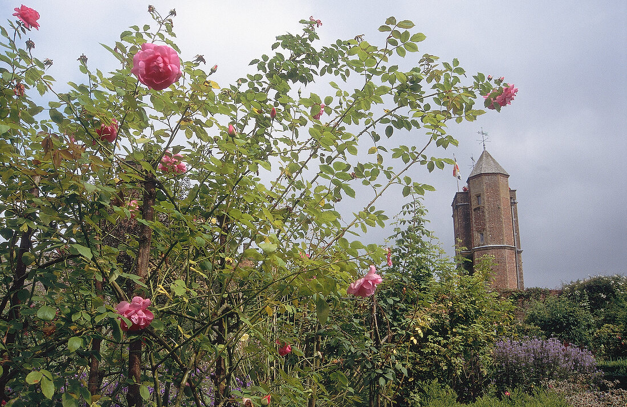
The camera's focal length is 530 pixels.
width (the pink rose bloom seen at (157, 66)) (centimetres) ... 10.0
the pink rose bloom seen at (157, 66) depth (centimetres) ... 105.3
